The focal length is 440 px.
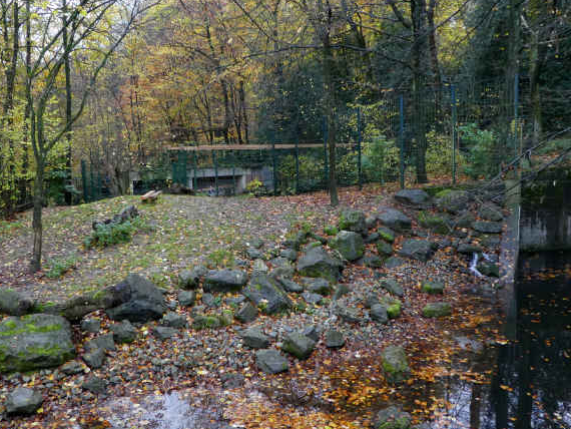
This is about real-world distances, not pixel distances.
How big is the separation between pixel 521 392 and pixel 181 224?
6400 millimetres

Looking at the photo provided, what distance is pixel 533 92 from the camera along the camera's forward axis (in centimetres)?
1090

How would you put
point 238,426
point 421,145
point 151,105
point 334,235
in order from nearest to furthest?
1. point 238,426
2. point 334,235
3. point 421,145
4. point 151,105

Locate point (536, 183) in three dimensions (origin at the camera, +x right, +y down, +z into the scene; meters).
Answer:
(5.32, -0.65, 9.93)

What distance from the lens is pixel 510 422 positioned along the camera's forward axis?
431 centimetres

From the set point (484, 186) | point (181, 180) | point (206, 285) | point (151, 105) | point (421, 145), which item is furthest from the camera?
point (151, 105)

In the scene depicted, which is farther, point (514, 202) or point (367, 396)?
point (514, 202)

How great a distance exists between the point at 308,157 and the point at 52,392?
9.44 metres

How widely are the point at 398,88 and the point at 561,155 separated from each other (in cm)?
950

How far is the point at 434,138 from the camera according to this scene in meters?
11.5

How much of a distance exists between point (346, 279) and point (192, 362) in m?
3.29

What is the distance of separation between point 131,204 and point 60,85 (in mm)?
9107

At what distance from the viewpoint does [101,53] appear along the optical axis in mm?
7920

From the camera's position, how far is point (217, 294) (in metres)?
6.64

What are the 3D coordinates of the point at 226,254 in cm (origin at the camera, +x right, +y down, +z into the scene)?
(-103, 69, 762)

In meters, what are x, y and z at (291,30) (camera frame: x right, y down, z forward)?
(0.10, -4.06, 9.82)

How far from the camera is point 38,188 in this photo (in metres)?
7.07

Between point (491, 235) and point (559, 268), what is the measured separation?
4.55 ft

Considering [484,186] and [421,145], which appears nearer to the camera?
[484,186]

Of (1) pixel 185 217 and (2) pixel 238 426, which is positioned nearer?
(2) pixel 238 426

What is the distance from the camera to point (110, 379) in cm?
491

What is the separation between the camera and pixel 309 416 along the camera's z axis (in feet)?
14.5

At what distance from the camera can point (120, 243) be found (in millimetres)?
7983
